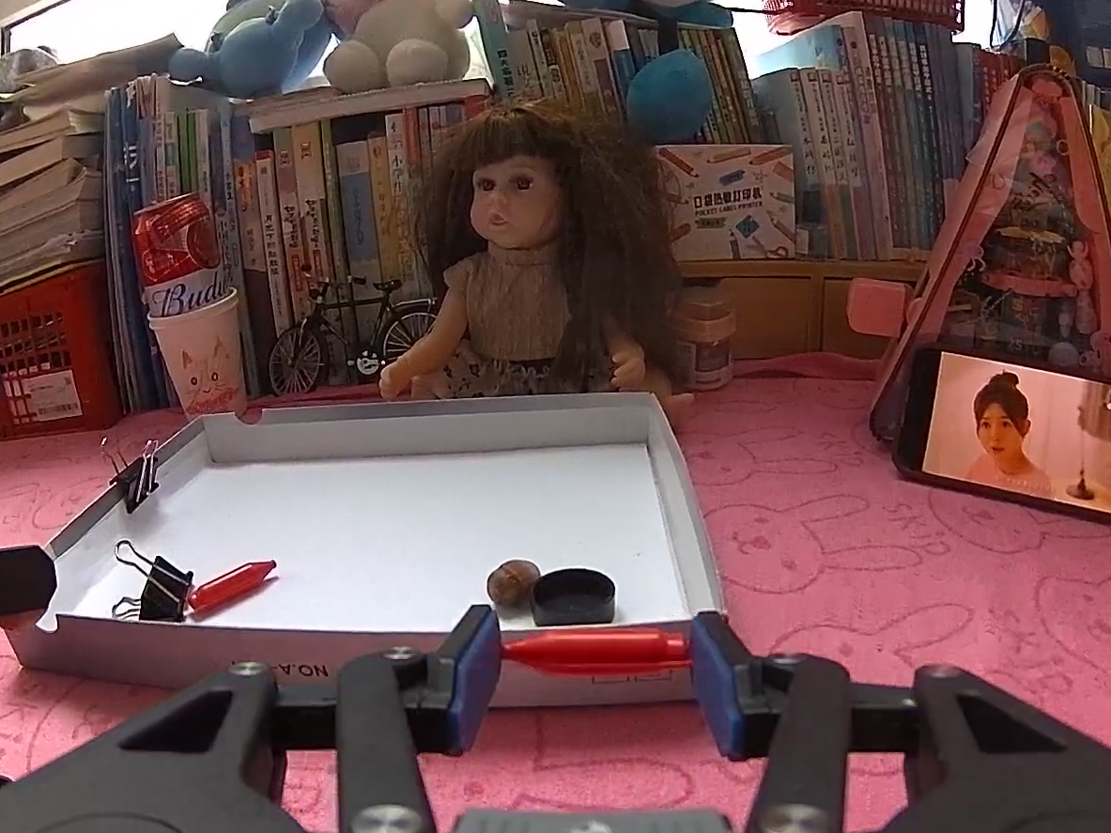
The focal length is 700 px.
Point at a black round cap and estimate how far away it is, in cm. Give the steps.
Location: (567, 596)
Opposite edges: (532, 597), (615, 597)
Size in the image = 615 - 532 = 83 px
Physical size ≈ 3.3 cm
Distance from the camera = focal length * physical size / size in the image = 700 * 3.3 / 83 = 27.8 cm
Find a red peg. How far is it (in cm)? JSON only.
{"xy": [244, 579], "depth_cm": 28.5}
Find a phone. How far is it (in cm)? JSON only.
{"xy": [1053, 439], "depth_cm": 33.8}
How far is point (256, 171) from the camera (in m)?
0.513
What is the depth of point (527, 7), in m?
0.523
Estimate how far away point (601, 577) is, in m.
0.283
